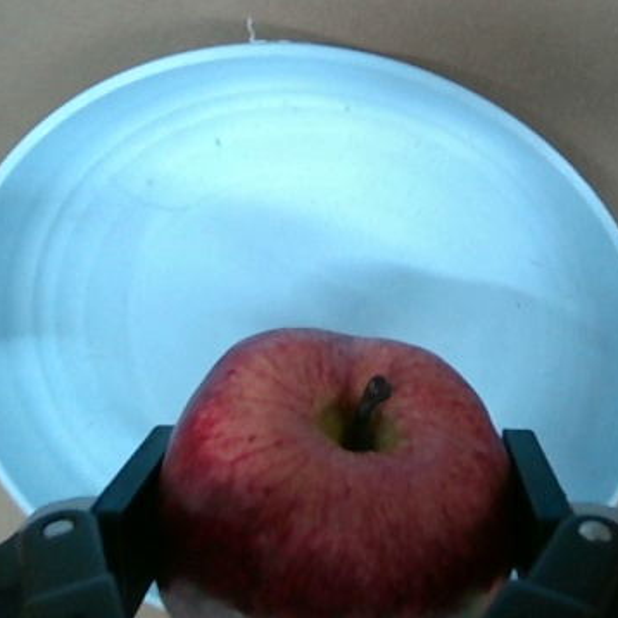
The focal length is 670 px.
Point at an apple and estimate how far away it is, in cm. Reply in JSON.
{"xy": [339, 489], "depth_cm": 11.4}
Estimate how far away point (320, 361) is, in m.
0.141
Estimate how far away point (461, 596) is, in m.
0.113
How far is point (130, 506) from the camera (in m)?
0.122
